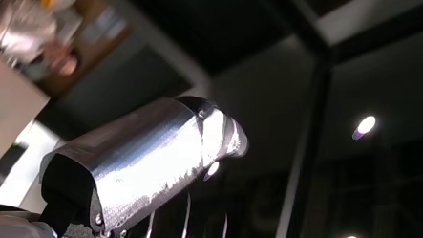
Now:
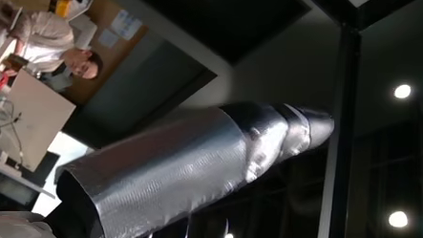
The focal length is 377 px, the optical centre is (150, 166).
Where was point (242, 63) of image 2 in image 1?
[220, 77]
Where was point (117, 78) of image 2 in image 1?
[96, 75]
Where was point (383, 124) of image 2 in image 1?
[345, 153]
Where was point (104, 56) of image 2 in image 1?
[85, 52]
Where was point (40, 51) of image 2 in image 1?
[19, 38]
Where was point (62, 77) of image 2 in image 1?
[39, 68]
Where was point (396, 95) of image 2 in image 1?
[361, 126]
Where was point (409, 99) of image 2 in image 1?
[372, 132]
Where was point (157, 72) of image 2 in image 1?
[136, 74]
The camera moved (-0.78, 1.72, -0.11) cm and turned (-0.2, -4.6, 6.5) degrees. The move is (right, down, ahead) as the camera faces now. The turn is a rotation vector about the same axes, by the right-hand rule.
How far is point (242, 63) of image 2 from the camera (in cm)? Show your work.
In image 1: (220, 77)
Lens distortion: small
Without the rotation = (220, 77) rotated by (0.2, 4.6, -6.5) degrees = (241, 65)
Parallax in y = 65 - 63 = 2 px, too small to triangulate
Estimated depth: about 338.1 cm
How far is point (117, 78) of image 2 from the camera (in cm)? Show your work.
In image 1: (96, 75)
Lens distortion: small
Without the rotation = (96, 75) rotated by (0.2, 4.6, -6.5) degrees = (117, 79)
Parallax in y = 79 - 78 = 1 px, too small to triangulate
Estimated depth: about 443.5 cm
